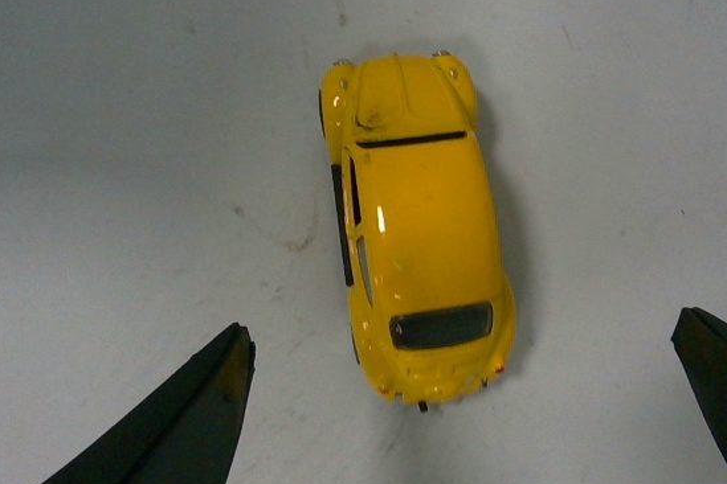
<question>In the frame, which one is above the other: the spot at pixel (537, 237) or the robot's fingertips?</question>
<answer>the spot at pixel (537, 237)</answer>
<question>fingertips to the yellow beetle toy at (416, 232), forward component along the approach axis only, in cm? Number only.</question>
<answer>3.5</answer>
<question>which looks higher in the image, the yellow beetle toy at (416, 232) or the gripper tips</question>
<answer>the yellow beetle toy at (416, 232)</answer>
